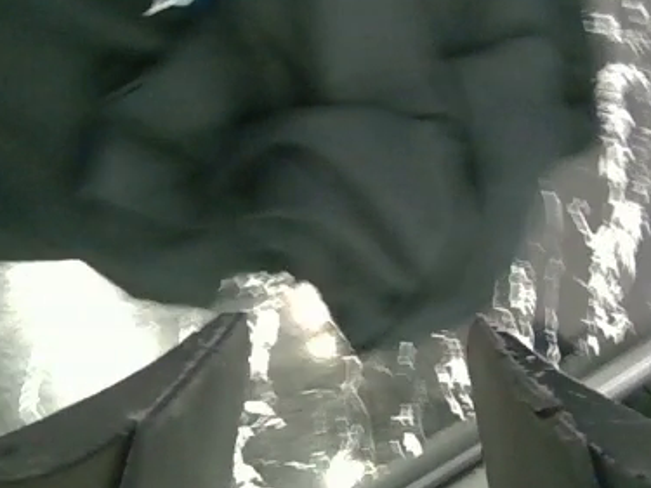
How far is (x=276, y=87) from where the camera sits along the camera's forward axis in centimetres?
29.4

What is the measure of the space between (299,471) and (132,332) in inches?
5.27

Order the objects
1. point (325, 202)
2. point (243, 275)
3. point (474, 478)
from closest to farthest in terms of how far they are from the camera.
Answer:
point (325, 202), point (243, 275), point (474, 478)

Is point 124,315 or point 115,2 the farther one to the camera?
point 124,315

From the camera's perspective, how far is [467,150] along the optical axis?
0.333 metres

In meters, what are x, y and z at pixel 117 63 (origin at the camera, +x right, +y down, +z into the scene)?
(-0.085, -0.074, 0.283)

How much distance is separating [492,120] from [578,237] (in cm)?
17.9

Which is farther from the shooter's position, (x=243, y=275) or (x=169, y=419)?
(x=243, y=275)

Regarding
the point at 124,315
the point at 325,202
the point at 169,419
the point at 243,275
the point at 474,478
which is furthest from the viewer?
the point at 474,478

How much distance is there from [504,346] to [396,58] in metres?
0.213

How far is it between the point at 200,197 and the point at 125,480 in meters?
0.230

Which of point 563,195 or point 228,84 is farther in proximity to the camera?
point 563,195

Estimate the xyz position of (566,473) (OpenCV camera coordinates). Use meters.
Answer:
(0.027, 0.026, 0.075)

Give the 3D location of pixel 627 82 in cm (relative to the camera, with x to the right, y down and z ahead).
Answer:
(22.5, -12.1, 49.0)

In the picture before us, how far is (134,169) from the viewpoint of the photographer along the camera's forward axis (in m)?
0.288

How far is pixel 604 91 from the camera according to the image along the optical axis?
1.566 feet

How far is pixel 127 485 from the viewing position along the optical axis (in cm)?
7.5

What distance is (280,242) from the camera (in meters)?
0.293

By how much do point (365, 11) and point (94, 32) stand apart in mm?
115

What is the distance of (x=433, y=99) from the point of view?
0.322 meters

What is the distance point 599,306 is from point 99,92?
1.328ft

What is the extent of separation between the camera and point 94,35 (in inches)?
10.78

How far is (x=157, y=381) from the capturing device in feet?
0.337
